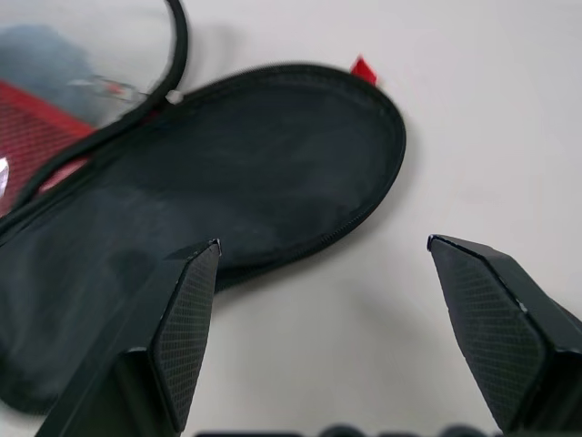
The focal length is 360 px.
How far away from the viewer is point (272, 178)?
0.198m

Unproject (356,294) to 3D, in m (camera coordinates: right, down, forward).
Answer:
(0.031, 0.034, 0.158)

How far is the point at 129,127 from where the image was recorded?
7.73 inches

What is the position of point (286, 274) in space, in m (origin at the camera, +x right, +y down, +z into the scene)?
(0.000, 0.027, 0.171)

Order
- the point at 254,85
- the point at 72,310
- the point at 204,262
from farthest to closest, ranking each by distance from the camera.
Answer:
the point at 254,85
the point at 72,310
the point at 204,262

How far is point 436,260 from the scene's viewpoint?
102 mm

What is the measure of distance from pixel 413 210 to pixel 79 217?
16.8cm

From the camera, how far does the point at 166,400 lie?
0.063m

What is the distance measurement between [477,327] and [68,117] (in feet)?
0.776

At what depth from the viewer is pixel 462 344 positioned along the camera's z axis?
85mm

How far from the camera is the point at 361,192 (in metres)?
0.182

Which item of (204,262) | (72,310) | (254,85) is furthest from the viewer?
(254,85)

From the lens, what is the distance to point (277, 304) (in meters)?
0.162

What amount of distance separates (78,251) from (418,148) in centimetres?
18.9

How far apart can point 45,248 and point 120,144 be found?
64mm

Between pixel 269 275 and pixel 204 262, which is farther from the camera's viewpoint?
pixel 269 275

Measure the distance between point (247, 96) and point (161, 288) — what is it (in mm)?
176

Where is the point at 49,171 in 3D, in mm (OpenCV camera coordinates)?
(-128, -25, 193)

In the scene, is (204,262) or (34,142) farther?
(34,142)

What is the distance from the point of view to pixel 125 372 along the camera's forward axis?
58 millimetres

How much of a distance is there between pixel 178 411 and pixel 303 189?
0.457 feet

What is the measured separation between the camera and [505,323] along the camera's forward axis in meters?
0.069

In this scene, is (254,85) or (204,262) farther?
(254,85)
